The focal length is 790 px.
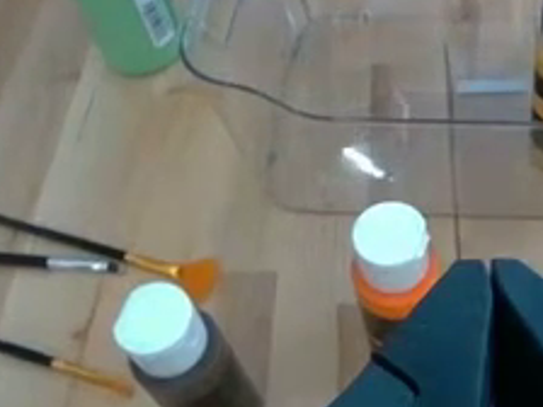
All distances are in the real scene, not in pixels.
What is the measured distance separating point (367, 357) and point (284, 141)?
0.105 metres

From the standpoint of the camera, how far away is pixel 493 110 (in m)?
0.421

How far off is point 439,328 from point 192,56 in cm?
28.7

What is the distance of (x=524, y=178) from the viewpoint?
0.350 m

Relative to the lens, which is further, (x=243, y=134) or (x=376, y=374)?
(x=243, y=134)

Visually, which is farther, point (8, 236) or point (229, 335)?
point (8, 236)

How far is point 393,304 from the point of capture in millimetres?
283

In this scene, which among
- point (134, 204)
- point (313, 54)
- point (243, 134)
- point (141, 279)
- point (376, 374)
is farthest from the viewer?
point (313, 54)

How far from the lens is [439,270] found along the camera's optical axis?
1.227 ft

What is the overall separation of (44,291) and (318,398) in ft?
0.499

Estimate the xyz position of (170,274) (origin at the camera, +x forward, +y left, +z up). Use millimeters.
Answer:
(407, 47, -35)

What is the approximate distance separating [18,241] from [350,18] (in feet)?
0.748

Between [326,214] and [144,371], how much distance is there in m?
0.153

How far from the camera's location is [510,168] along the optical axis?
34.5 cm

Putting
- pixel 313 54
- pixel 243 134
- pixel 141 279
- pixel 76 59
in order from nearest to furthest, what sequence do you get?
pixel 243 134
pixel 141 279
pixel 313 54
pixel 76 59

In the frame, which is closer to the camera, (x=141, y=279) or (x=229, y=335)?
(x=229, y=335)

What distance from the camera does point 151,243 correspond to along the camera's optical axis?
1.383 ft

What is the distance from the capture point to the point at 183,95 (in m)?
0.477

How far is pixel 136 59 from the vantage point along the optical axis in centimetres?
48.3

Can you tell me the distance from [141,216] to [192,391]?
6.15 inches

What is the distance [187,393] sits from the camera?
0.965 ft

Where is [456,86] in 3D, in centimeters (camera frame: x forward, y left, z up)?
(43.8, -10.6, 6.7)

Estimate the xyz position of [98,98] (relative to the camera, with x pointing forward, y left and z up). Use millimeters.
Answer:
(491, 99, 63)
